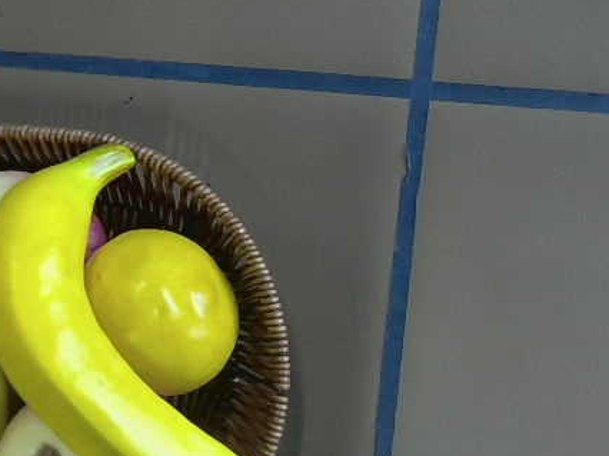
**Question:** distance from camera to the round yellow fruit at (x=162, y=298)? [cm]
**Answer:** about 27.9 cm

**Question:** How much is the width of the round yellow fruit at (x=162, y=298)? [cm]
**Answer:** about 5.6 cm

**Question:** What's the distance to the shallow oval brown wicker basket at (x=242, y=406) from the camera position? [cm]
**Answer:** about 33.3 cm

